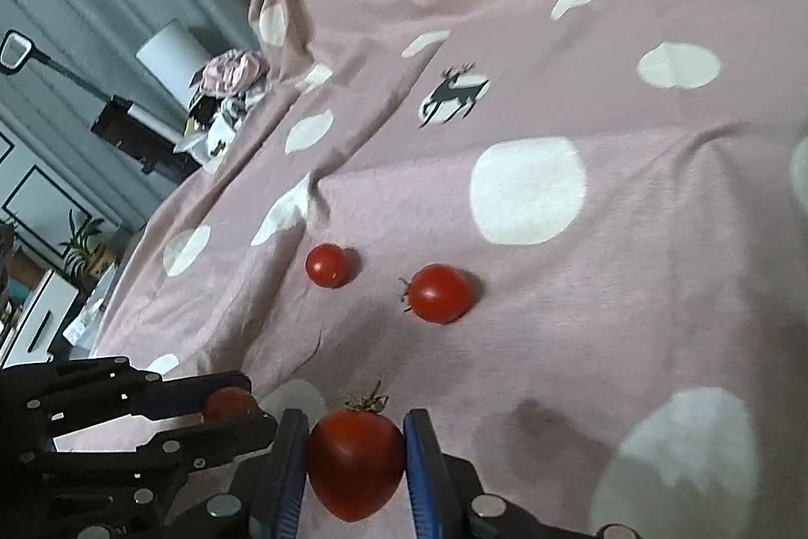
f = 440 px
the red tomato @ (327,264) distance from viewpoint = 27.4 cm
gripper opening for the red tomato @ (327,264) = 2.9 cm
